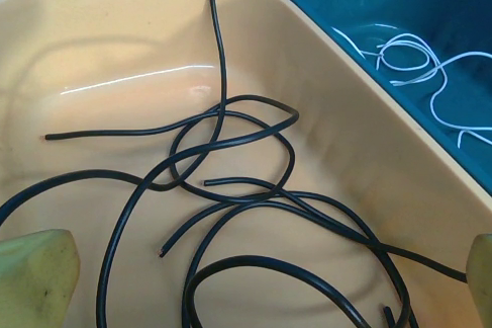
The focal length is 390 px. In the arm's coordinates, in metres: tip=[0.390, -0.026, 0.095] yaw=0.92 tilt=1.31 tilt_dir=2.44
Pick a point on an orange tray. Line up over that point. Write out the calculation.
Orange tray: at (74, 19)
Where the gripper would land: below the image
Error right in the image: about -0.096 m
Error up in the image: about 0.131 m
Image right, in the arm's axes = (cos(yaw), sin(yaw)) = (cos(0.92), sin(0.92)) = (0.606, 0.796)
Image up, in the arm's axes = (-sin(yaw), cos(yaw)) = (-0.796, 0.606)
Move = error right * image right + error up * image up = -0.096 * (0.606, 0.796) + 0.131 * (-0.796, 0.606) = (-0.162, 0.003) m
Goal = tip + move = (0.390, -0.026) + (-0.162, 0.003) = (0.228, -0.023) m
Length of the move = sqrt((-0.162)^2 + 0.003^2) = 0.162 m
Lined up before moving (within 0.02 m)? 0.162 >= 0.02, so no
